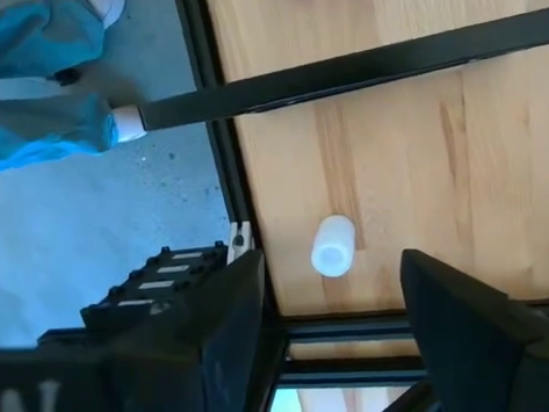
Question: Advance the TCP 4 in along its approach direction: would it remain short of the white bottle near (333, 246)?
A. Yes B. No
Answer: A. Yes

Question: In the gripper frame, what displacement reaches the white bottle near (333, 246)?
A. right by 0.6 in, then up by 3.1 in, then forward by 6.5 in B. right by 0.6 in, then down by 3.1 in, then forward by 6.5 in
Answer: B. right by 0.6 in, then down by 3.1 in, then forward by 6.5 in

